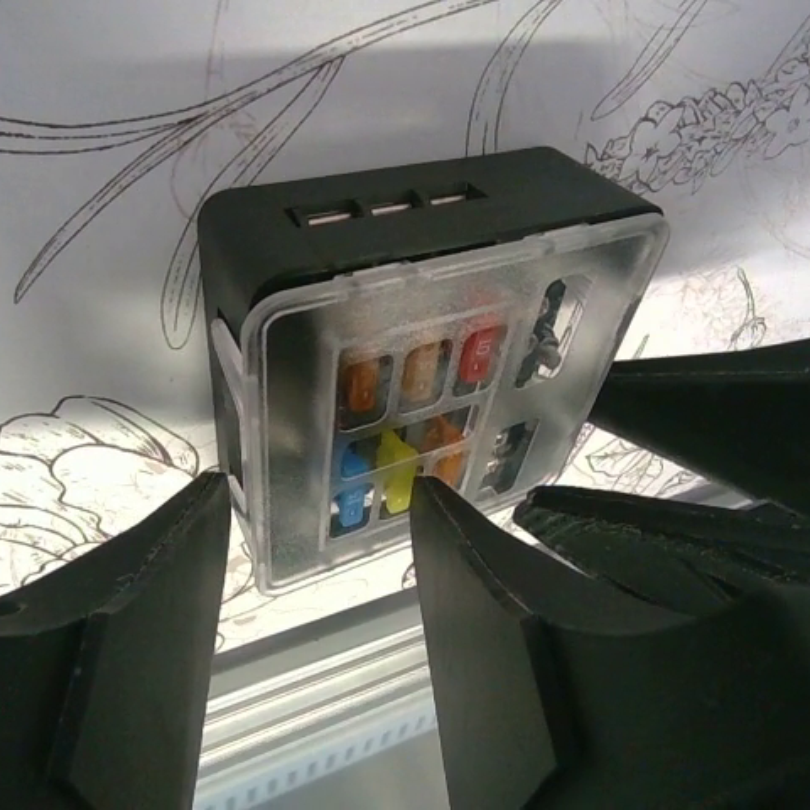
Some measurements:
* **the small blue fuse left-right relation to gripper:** Right.
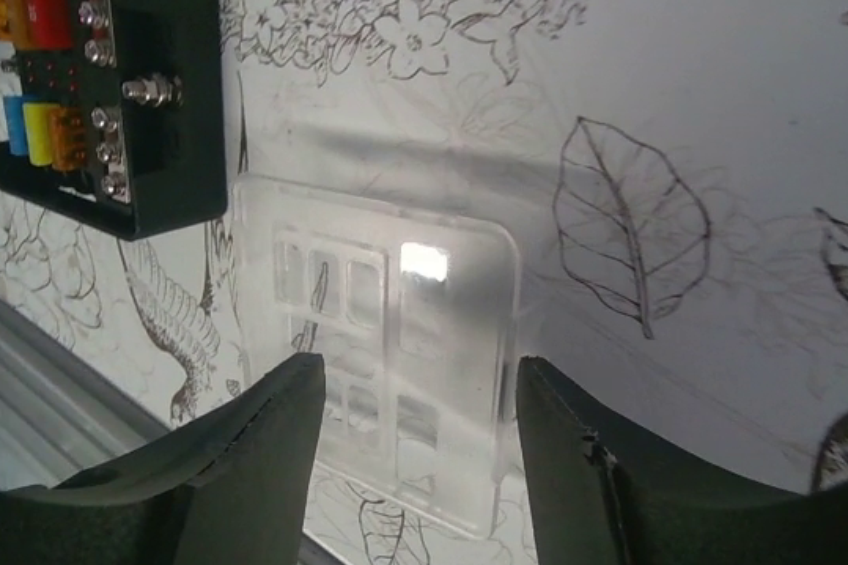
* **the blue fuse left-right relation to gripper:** Left.
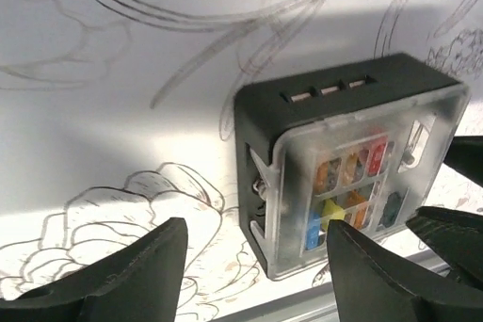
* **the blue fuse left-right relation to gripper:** Right.
